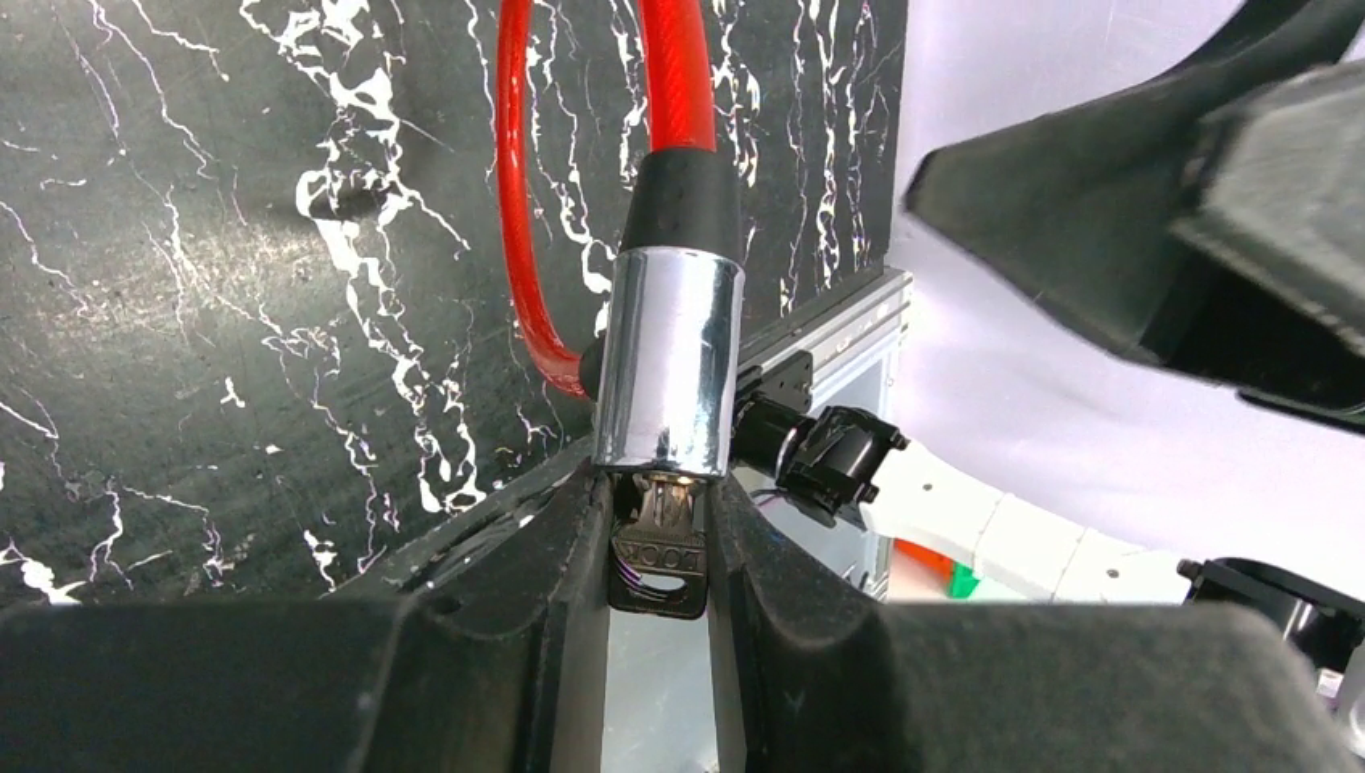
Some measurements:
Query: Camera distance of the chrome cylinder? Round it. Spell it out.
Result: twelve centimetres
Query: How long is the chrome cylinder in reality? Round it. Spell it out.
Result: four centimetres
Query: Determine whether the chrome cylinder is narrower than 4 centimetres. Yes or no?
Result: yes
